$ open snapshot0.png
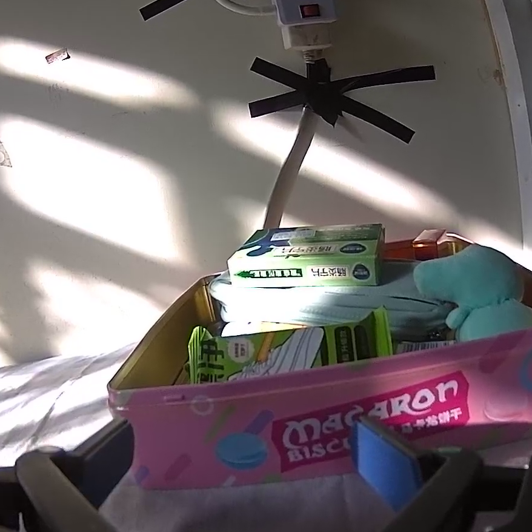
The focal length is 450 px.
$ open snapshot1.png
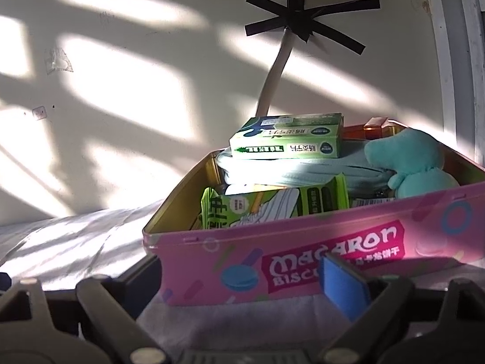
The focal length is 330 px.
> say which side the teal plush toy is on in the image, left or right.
right
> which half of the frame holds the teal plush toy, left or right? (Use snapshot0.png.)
right
